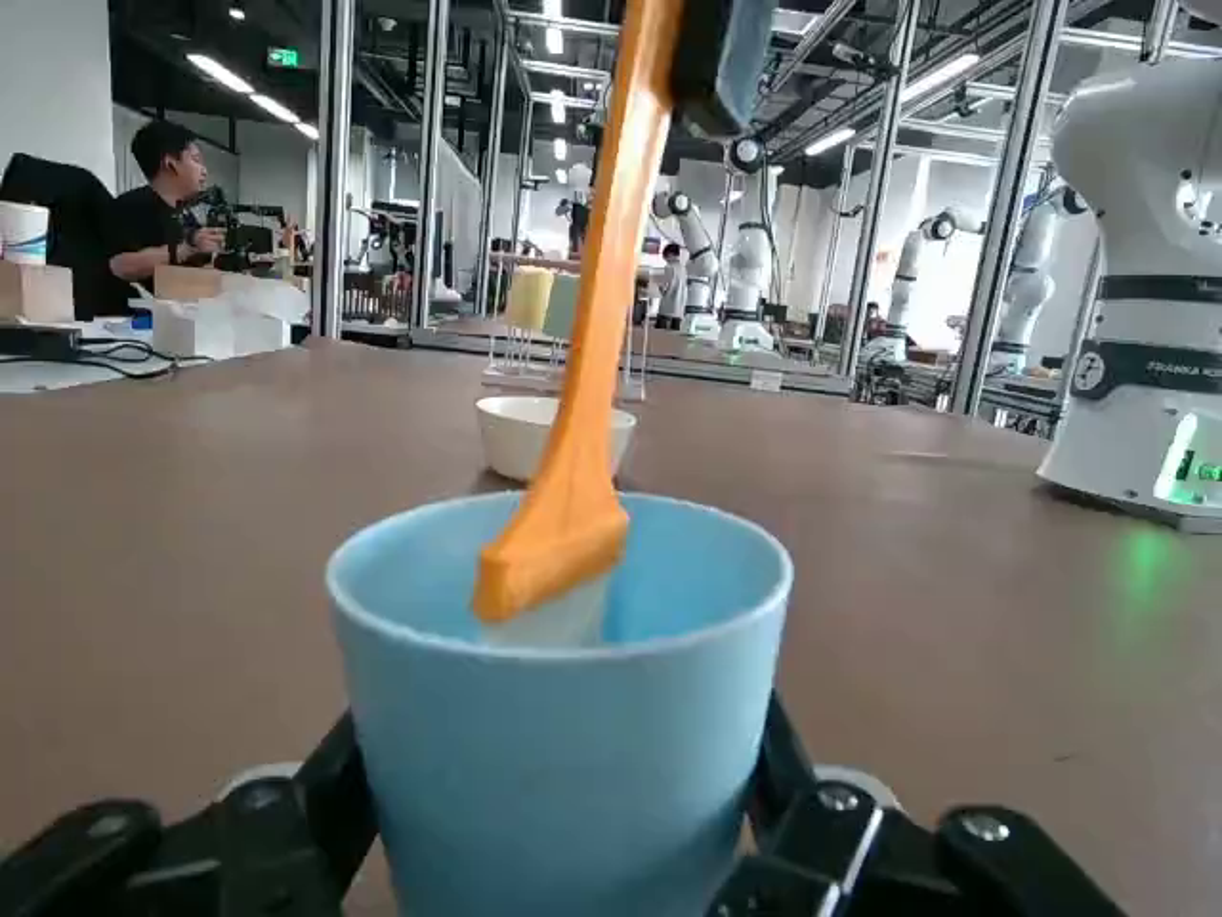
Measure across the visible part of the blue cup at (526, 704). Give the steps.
Physical span ≈ 6.1 cm
Opposite edges: (352, 704), (766, 704)
Apparent span = 766 − 352 = 414 px
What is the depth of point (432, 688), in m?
0.094
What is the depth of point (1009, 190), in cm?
131.1
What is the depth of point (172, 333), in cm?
99.8
